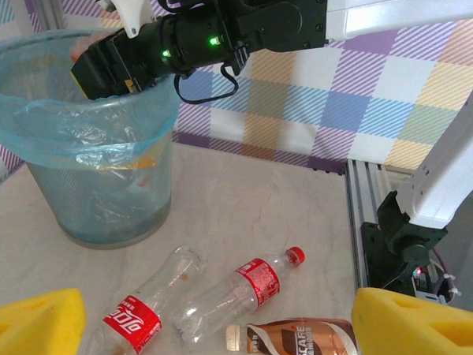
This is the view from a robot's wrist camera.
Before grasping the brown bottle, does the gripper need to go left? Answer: no
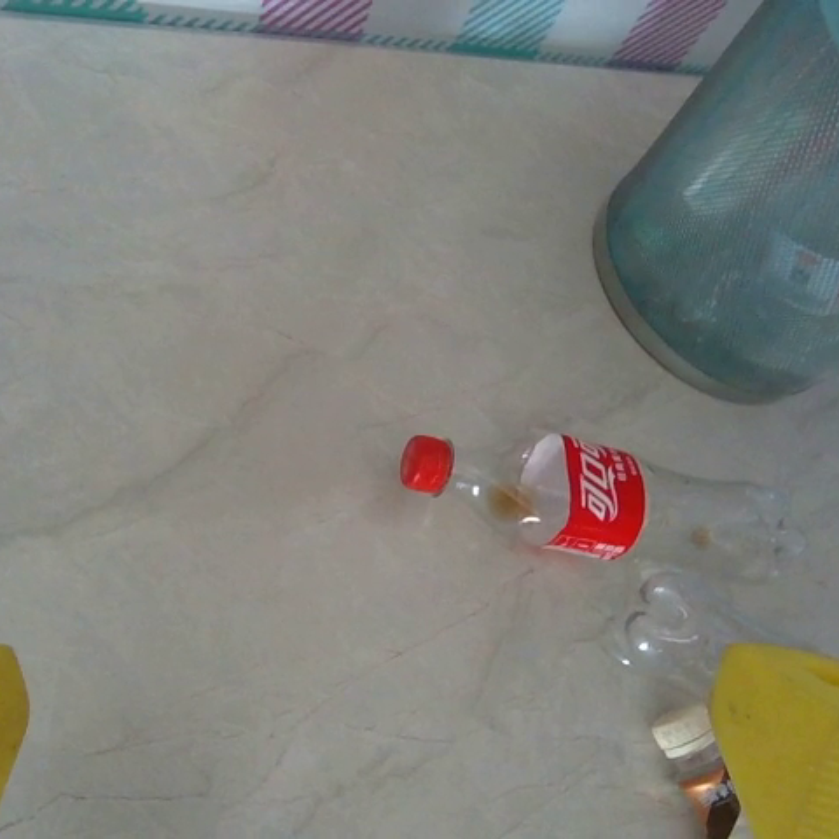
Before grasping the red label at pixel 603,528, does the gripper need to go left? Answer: no
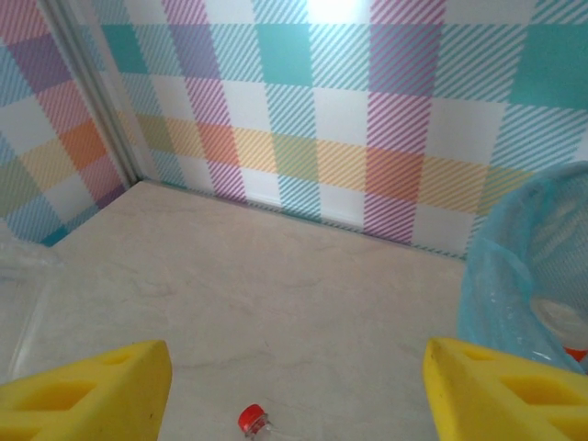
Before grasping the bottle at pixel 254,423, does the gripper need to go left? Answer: yes
